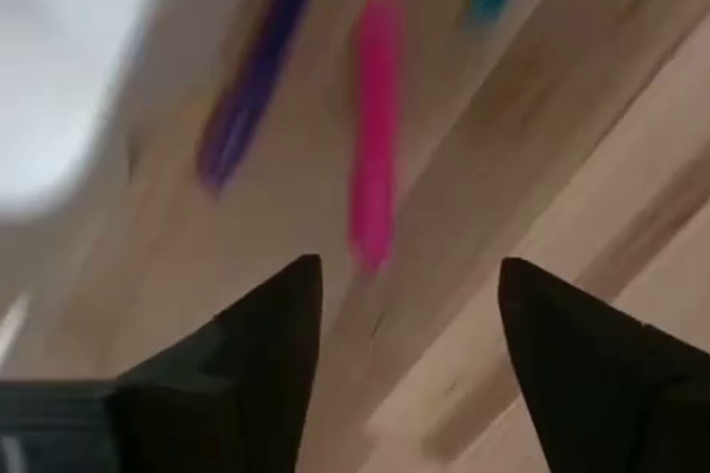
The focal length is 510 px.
- Suppose the camera faces due south. Is the purple marker at <257, 58> on the west or east side of the pink marker at <376, 129>?
= east
- If a strip of tape covers one side edge of the picture far enough to hide the purple marker at <257, 58> but not the pink marker at <376, 129>, which edge is it on: left or right?
= left
- Sweeping your gaze up the frame from its lower edge, which would you notice first, the pink marker at <376, 129> or the purple marker at <257, 58>?
= the pink marker
